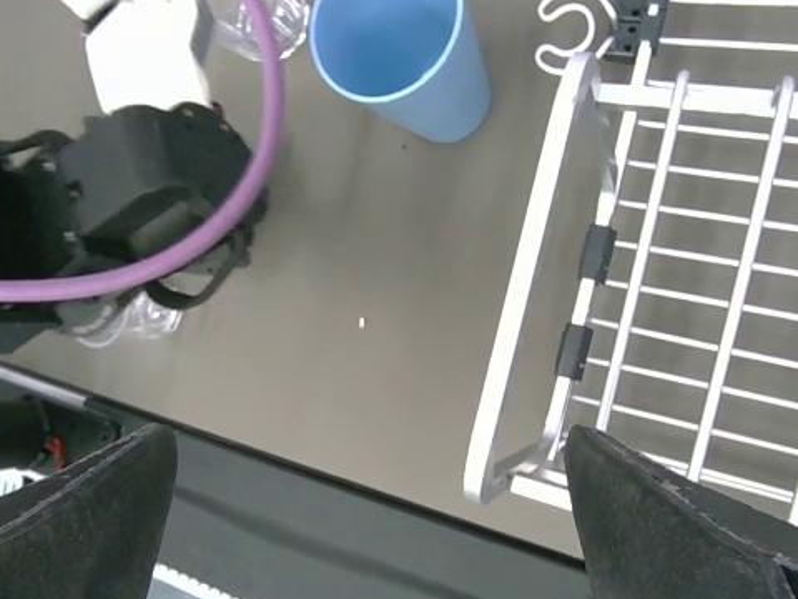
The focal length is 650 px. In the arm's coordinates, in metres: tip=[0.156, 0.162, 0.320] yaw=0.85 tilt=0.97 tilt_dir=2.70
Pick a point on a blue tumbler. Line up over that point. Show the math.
Blue tumbler: pixel (394, 40)
Going straight down, the gripper lands at: (549, 400)
Gap right in the picture ≈ -0.087 m
Gap up in the picture ≈ 0.229 m
Picture right, in the arm's axes = (cos(yaw), sin(yaw)) = (cos(0.85), sin(0.85)) = (0.660, 0.751)
Picture up, in the arm's axes = (-sin(yaw), cos(yaw)) = (-0.751, 0.660)
Move = gap right × picture right + gap up × picture up = -0.087 × (0.660, 0.751) + 0.229 × (-0.751, 0.660) = (-0.229, 0.086) m
Goal = tip + move = (0.156, 0.162) + (-0.229, 0.086) = (-0.073, 0.248) m
Distance to move = √((-0.229)² + 0.086²) = 0.245 m
Already lined up (within 0.02 m)? 0.245 ≥ 0.02, so no
